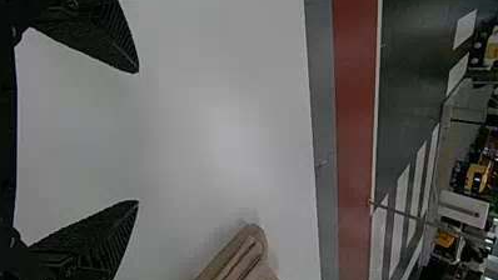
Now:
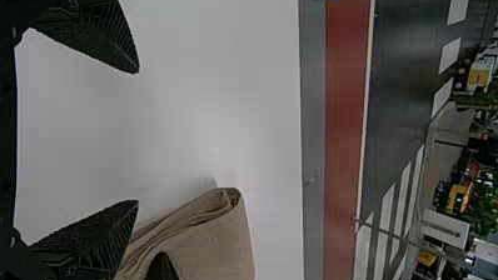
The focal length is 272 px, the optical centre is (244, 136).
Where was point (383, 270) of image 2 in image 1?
[400, 253]
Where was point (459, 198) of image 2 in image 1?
[478, 177]
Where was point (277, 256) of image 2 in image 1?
[290, 232]
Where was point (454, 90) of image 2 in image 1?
[470, 66]
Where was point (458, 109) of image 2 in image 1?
[475, 86]
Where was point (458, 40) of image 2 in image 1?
[474, 13]
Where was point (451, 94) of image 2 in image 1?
[466, 70]
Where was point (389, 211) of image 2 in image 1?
[405, 192]
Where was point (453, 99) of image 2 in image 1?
[469, 75]
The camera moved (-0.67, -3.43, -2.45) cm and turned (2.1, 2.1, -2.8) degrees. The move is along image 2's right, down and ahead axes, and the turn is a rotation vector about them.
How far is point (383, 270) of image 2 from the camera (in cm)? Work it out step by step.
Same point in image 1: (400, 253)
Lens distortion: small
Without the rotation = (400, 253) rotated by (-2.1, -2.1, 2.8) degrees = (383, 270)
Disparity in x = 383 − 383 = 0 px, too small to triangulate
Estimated depth ≈ 541.9 cm
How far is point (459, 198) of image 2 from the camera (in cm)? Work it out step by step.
Same point in image 1: (478, 177)
Lens distortion: small
Without the rotation = (478, 177) rotated by (-2.1, -2.1, 2.8) degrees = (460, 197)
Disparity in x = 460 − 459 = 1 px, too small to triangulate
Estimated depth ≈ 754.1 cm
